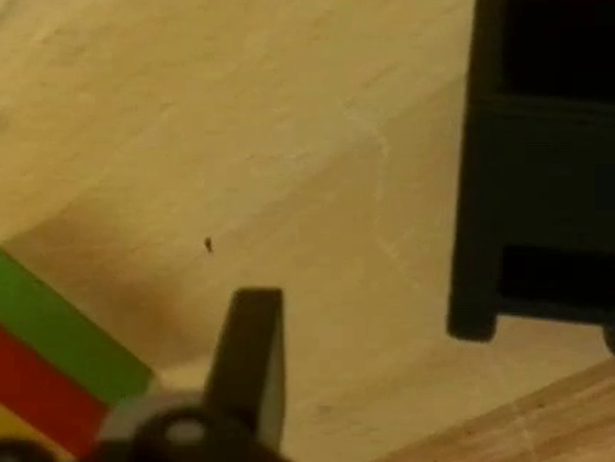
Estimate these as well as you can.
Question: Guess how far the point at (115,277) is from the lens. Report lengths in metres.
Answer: About 0.294 metres

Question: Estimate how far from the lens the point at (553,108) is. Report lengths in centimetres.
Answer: About 17.1 centimetres

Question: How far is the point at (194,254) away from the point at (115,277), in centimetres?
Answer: About 2.7 centimetres

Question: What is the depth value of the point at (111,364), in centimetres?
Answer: About 31.3 centimetres

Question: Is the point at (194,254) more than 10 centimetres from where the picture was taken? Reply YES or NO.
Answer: YES

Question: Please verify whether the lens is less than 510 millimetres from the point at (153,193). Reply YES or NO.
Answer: YES

